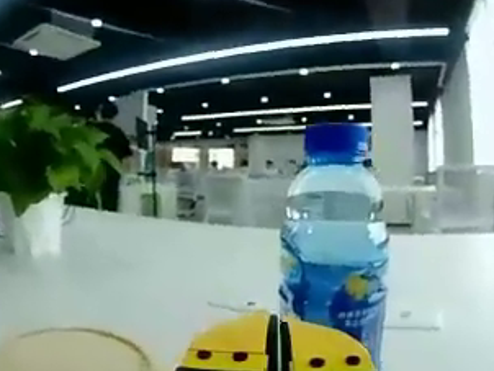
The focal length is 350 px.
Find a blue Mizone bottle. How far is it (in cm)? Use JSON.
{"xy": [334, 232], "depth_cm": 18.7}
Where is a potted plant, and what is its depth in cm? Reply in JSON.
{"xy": [28, 154], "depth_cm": 49.3}
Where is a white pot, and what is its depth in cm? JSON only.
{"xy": [31, 236], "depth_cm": 54.2}
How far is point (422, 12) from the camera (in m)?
3.519
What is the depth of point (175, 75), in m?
4.769
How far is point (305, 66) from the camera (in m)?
4.790
